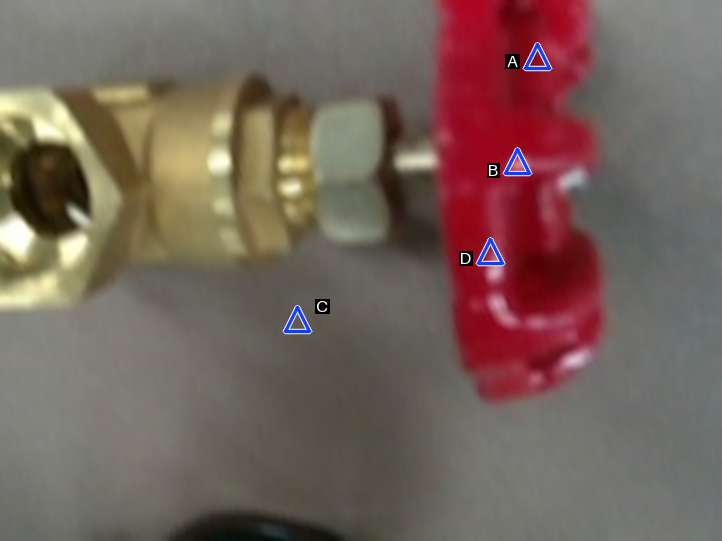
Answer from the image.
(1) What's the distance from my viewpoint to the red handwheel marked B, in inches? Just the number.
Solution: 3.5
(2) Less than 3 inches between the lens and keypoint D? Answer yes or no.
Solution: no
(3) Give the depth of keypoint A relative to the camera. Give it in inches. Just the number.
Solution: 3.9
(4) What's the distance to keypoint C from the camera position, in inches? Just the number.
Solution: 5.7
